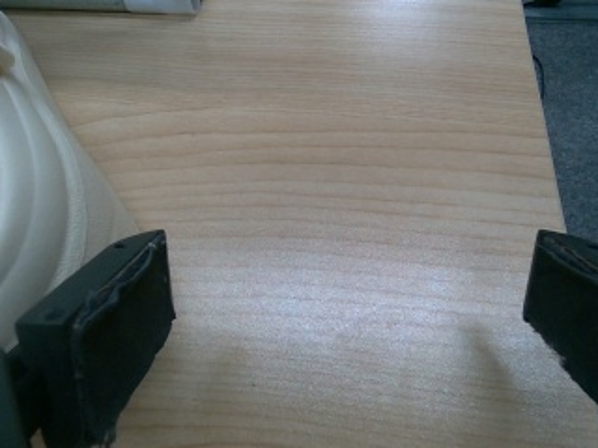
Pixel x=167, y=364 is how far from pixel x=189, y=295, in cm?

2 cm

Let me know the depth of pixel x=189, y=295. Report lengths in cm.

13 cm

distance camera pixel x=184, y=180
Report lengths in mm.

152 mm

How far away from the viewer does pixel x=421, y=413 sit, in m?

0.11 m

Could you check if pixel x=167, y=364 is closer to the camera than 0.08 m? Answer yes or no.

no

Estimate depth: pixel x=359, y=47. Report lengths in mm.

182 mm

